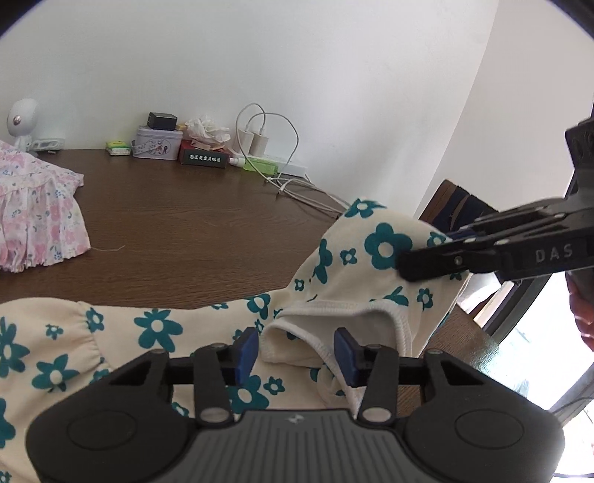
1. Does the surface at (460, 113) appear closer to the camera than the surface at (248, 187) in this picture?
No.
2. Quick one: depth of the surface at (68, 245)?
19.9 cm.
3. Of the surface at (299, 109) and the surface at (191, 81), which lies nearer to the camera?
The surface at (191, 81).
4. The surface at (177, 377) and the surface at (336, 113): which of them is farther from the lens?
The surface at (336, 113).
